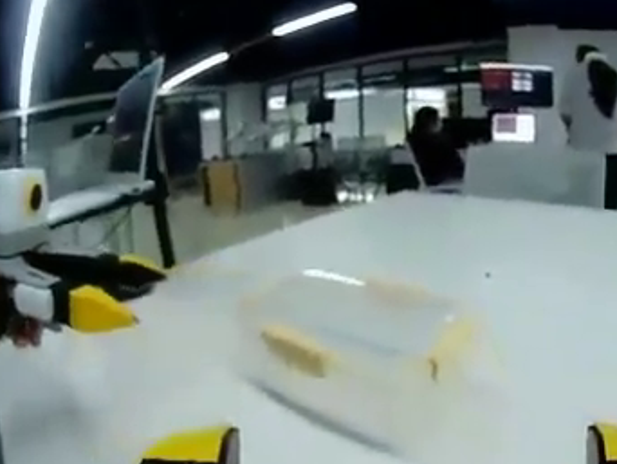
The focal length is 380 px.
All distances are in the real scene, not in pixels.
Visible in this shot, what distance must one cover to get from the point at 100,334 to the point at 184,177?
18.630ft

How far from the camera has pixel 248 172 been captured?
17.574 ft

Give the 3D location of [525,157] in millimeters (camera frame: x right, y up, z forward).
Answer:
(641, 234, 1002)

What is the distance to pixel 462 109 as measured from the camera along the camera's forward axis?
5.027m

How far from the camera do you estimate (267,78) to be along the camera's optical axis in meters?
5.781

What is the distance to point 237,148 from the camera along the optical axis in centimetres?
589.7

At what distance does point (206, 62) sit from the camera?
5.538 metres

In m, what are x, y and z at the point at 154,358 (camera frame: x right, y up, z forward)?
(-0.177, -0.132, 0.384)

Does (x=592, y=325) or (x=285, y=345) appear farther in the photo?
(x=592, y=325)

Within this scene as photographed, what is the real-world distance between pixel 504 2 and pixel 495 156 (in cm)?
456.7

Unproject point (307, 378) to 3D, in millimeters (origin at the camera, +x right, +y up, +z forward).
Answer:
(-4, -100, 252)

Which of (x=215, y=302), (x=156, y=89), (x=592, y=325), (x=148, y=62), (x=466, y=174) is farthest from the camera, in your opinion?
(x=466, y=174)

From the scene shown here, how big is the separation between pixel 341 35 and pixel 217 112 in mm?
2262

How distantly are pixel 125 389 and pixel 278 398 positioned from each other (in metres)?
0.164

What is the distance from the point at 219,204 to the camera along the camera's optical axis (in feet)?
18.095

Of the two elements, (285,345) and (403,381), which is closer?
(403,381)

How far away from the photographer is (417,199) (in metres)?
1.102

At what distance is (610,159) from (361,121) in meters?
4.140

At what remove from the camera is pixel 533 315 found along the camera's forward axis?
14.33 inches

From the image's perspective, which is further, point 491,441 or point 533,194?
point 533,194

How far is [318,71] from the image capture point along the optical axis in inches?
222.87

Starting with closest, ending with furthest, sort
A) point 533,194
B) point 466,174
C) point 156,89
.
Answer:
point 156,89, point 533,194, point 466,174

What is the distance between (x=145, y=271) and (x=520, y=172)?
1.059 meters
